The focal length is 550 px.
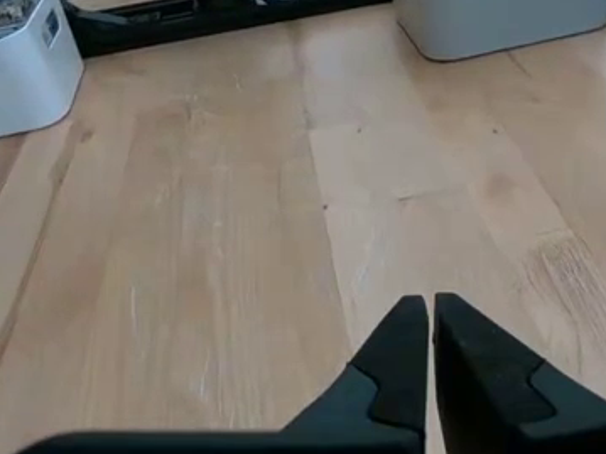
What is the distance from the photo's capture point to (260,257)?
1.103ft

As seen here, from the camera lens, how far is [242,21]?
57.9 centimetres

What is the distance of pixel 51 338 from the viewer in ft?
1.058

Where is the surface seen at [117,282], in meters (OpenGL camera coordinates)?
(-0.110, -0.033, -0.344)

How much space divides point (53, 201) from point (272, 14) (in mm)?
298

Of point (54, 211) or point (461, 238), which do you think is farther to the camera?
point (54, 211)

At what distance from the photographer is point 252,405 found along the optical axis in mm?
266

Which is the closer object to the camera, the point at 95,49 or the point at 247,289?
the point at 247,289

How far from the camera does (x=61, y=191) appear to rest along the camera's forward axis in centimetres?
42.4

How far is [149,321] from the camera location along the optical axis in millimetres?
317

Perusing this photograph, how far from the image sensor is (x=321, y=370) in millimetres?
272

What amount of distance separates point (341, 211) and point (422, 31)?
0.206 meters

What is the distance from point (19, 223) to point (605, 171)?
1.310 feet

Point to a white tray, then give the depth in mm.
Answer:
(507, 9), 430 mm

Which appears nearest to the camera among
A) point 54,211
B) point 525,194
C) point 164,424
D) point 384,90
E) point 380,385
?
point 380,385

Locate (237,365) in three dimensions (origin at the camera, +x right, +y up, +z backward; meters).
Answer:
(-0.032, -0.070, -0.284)

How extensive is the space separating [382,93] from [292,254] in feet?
0.599

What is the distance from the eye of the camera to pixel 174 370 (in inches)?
11.44
